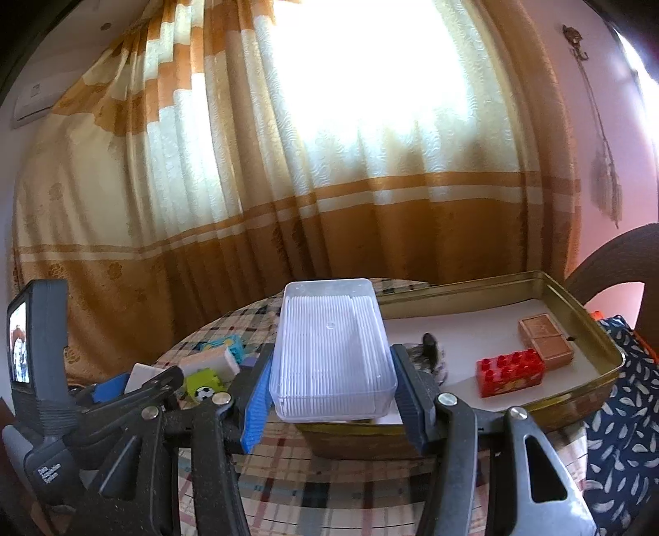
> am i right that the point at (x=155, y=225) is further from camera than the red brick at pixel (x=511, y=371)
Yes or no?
Yes.
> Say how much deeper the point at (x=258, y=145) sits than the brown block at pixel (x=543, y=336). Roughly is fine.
19 in.
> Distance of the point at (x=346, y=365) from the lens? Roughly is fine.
4 in.
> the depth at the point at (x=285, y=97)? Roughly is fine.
22 in.
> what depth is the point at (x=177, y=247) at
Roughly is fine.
44 in.
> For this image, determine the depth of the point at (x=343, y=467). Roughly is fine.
7 in.
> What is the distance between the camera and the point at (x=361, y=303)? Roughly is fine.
5 in.
